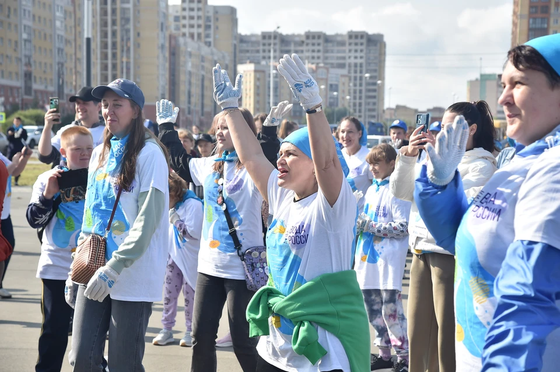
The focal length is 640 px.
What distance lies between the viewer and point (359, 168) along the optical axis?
770cm

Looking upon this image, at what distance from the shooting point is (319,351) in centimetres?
289

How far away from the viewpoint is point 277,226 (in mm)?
3186

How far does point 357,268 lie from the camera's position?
5605 millimetres

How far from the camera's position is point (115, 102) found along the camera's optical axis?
3812 mm

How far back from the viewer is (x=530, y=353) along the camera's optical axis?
1.70 m

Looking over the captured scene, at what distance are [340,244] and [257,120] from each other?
5233 millimetres

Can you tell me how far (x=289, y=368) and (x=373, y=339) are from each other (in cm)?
341

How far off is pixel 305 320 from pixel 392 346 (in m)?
2.77

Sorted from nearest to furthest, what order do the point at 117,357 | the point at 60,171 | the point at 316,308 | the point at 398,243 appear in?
the point at 316,308 < the point at 117,357 < the point at 60,171 < the point at 398,243

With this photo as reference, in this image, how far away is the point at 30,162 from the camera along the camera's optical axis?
108 feet

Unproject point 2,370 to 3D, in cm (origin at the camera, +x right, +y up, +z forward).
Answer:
(-220, -146, 505)

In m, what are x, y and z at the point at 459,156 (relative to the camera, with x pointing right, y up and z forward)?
(0.61, 0.10, 2.18)

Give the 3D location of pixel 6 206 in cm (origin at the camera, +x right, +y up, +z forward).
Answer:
(-326, -24, 761)

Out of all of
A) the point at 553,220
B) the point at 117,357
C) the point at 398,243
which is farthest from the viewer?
the point at 398,243

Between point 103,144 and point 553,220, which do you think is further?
point 103,144

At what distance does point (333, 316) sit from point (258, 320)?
1.25ft

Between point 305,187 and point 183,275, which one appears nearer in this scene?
point 305,187

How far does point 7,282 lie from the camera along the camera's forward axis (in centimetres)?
805

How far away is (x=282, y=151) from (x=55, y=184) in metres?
1.76

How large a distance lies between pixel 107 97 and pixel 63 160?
5.02 feet

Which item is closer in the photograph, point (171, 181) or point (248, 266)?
point (248, 266)

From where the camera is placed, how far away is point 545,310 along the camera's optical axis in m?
1.73
